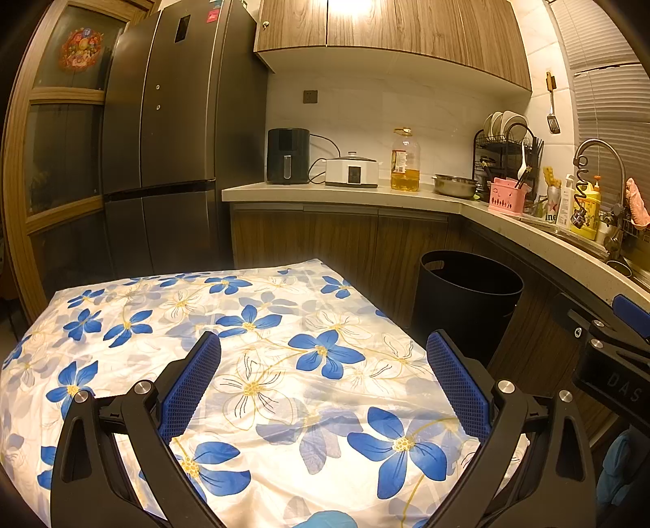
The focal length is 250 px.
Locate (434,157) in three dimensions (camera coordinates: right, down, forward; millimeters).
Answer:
(686, -667, 1340)

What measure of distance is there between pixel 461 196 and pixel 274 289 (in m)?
1.170

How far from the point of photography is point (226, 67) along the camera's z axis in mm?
750

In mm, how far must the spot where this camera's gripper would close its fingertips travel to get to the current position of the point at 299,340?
229

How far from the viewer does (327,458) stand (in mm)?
188

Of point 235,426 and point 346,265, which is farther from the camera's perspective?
point 346,265

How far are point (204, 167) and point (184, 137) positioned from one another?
16.6 centimetres

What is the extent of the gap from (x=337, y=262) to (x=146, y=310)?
785mm

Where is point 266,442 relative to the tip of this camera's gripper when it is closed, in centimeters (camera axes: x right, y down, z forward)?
(-5.5, 13.8, 6.7)

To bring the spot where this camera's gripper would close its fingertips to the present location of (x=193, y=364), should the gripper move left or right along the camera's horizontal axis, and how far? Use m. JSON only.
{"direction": "left", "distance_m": 0.049}

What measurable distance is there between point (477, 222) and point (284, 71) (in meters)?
1.390

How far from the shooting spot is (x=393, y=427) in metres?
0.216

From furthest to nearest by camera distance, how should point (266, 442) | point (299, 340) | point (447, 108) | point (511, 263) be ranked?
point (447, 108) > point (511, 263) > point (299, 340) > point (266, 442)

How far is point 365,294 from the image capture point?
1088 mm

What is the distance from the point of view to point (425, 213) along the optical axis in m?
0.939

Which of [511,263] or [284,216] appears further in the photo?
[284,216]

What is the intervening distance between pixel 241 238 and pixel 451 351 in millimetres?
1058

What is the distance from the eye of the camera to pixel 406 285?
3.476 feet

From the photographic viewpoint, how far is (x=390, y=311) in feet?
3.657

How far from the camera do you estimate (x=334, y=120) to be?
4.336ft

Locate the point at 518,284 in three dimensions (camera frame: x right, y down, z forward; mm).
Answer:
(392, 37, 391)

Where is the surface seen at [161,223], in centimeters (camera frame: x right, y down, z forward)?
(-69.5, -18.4, 90.8)

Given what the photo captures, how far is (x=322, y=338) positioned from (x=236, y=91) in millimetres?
1121

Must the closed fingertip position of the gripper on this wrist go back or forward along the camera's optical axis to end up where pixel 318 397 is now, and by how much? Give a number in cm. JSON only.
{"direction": "forward", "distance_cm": 12.4}

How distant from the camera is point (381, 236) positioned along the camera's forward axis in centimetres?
99.2

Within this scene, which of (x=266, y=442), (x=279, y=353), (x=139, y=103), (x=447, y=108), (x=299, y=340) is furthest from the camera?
(x=447, y=108)
